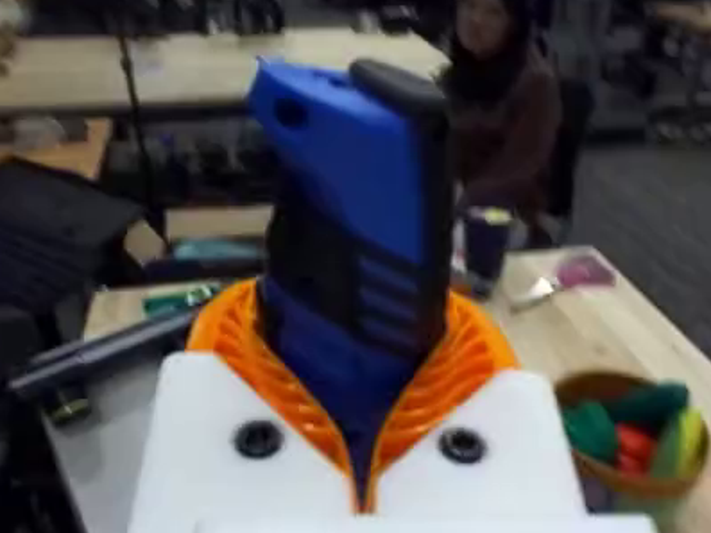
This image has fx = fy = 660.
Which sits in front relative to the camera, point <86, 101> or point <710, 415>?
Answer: point <710, 415>
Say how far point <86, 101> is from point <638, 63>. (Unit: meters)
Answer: 3.50 m
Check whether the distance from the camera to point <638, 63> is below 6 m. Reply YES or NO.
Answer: YES
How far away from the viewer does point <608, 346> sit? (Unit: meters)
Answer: 0.84 m
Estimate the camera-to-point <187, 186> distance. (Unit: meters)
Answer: 2.36 m
